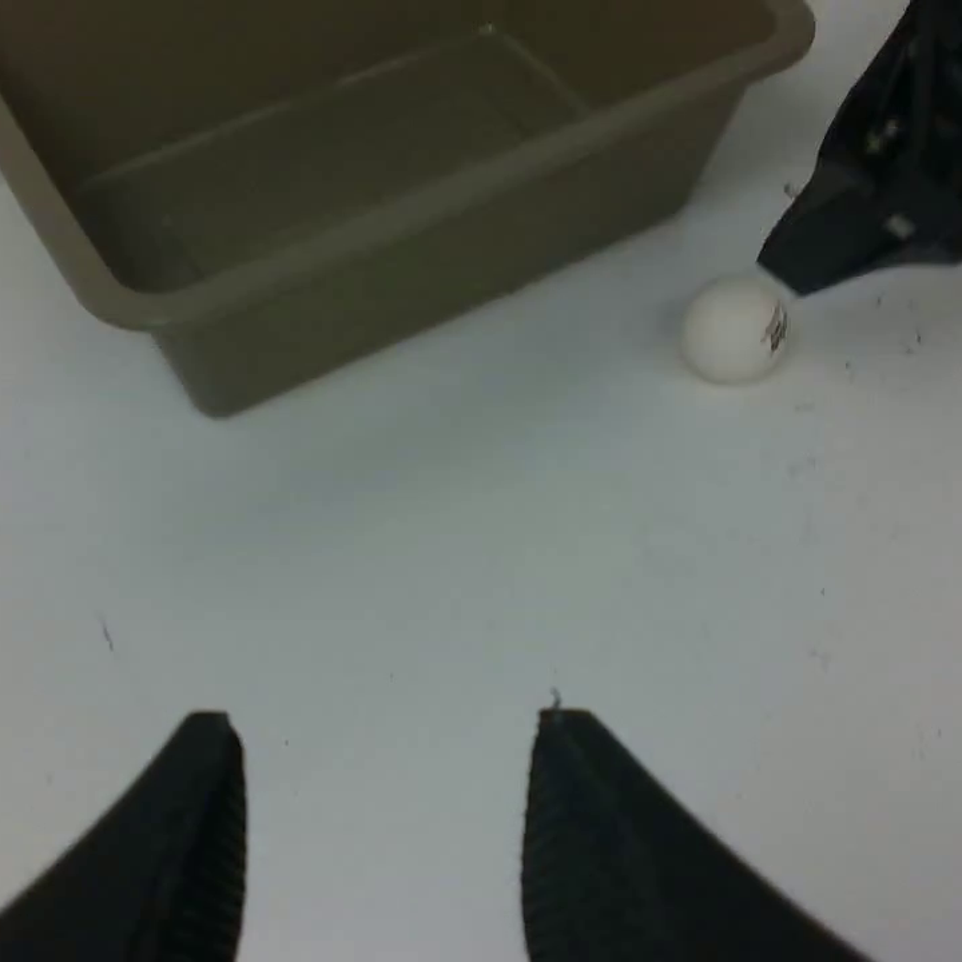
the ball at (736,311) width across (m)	0.04
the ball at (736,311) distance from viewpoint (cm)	47
